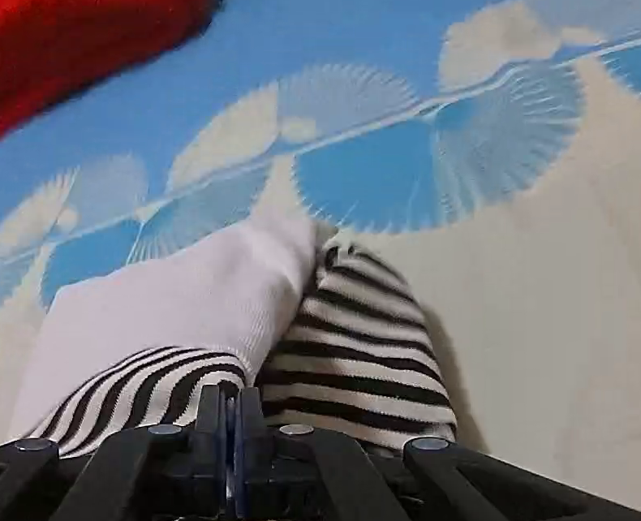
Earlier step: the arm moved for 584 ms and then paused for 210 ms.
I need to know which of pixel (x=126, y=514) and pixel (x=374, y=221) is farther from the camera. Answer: pixel (x=374, y=221)
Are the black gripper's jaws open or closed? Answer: Closed
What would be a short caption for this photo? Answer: Striped cloth on a patterned sheet
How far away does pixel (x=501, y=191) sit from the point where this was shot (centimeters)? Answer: 41.6 centimetres
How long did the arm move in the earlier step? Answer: The arm moved for 584 ms.
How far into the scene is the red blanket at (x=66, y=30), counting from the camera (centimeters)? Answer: 89.7 centimetres
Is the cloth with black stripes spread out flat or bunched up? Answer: The cloth with black stripes is bunched up.
